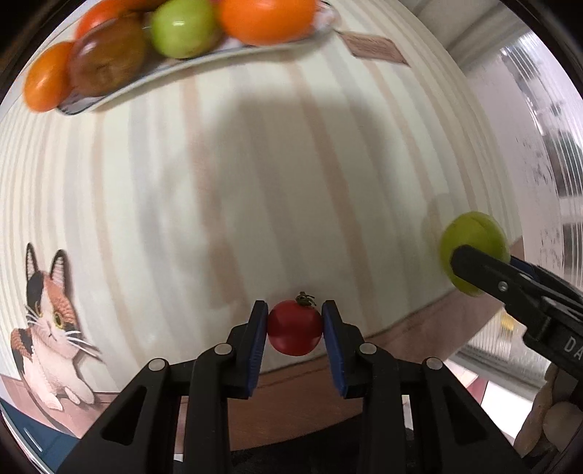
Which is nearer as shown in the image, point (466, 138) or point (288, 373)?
point (288, 373)

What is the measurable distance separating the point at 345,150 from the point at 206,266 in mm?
113

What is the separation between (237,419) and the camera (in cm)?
12.3

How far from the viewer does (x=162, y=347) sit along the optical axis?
11.5 centimetres

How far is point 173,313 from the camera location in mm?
117

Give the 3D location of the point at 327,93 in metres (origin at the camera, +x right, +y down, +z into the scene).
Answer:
(0.025, -0.111, 0.132)

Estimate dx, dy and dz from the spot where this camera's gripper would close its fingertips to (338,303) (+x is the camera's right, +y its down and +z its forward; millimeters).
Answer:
(28, -1, 3)

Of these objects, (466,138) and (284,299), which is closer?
(284,299)

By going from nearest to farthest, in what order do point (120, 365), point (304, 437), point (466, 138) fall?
1. point (120, 365)
2. point (304, 437)
3. point (466, 138)

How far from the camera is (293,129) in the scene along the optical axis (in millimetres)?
128

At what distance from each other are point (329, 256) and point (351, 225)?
0.92 inches

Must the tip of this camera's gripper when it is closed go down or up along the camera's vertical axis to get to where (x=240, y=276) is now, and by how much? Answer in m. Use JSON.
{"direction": "up", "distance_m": 0.019}

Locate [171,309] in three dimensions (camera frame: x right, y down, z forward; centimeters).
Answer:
(-7.3, 3.7, 11.7)

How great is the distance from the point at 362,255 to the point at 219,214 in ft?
0.294

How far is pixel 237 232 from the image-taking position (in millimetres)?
123

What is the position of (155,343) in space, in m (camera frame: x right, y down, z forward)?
(-0.089, 0.062, 0.115)

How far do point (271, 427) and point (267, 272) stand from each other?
4.73 inches

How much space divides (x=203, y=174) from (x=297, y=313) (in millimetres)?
95

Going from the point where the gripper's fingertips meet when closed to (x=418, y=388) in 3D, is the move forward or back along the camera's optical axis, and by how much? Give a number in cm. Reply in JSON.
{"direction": "back", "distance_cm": 7.1}

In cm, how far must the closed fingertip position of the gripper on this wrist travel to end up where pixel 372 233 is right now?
6.8

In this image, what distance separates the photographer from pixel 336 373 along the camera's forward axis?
7.4 centimetres

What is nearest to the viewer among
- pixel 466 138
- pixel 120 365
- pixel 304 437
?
pixel 120 365

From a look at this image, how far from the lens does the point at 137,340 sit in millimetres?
112

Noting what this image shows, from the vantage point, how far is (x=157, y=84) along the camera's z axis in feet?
0.363

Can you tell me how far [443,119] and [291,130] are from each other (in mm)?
156

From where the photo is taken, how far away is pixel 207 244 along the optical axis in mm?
121
